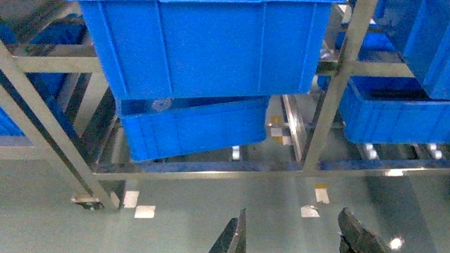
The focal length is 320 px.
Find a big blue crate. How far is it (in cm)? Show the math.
Location: (181, 27)
Endpoints: (89, 29), (325, 29)
Size in pixels = 325 - 89 = 236 px
Real size ≈ 31.2 cm
Distance from the camera = focal length · real size / size in pixels = 320 · 31.2 / 236 = 42.3 cm
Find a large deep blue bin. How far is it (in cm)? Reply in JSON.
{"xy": [384, 110], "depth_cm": 97.0}
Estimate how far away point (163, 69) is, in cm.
46.2
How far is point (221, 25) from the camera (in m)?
0.423
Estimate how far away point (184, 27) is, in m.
0.420
